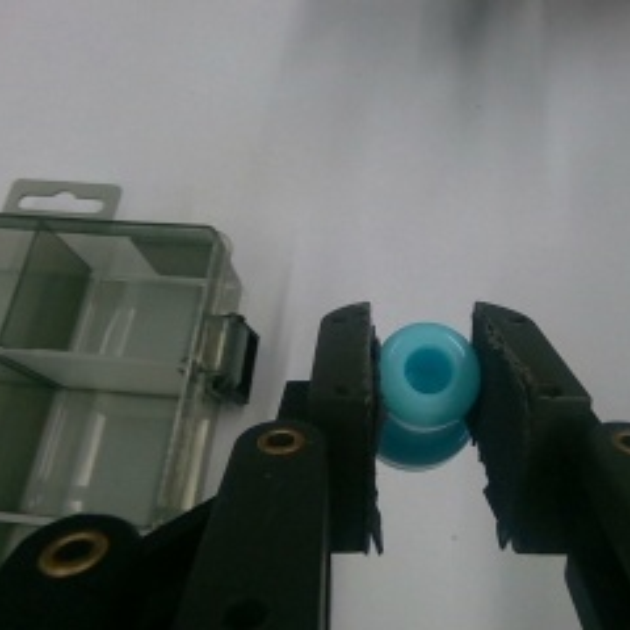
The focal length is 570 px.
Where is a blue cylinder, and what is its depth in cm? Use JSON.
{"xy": [429, 360], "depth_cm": 9.9}
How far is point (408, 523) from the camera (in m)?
0.197
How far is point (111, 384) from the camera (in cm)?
20.2
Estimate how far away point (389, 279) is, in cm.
23.2
